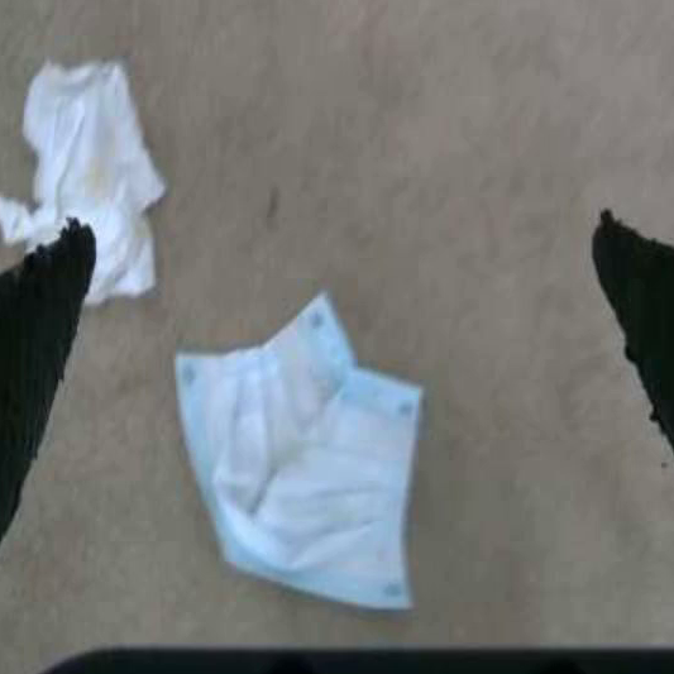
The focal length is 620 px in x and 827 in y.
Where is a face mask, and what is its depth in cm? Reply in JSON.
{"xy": [299, 435], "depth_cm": 31.2}
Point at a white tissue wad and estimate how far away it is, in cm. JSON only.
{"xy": [96, 176], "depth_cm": 34.4}
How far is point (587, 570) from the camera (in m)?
0.297
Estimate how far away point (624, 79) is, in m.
0.400
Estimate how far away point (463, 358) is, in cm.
33.6
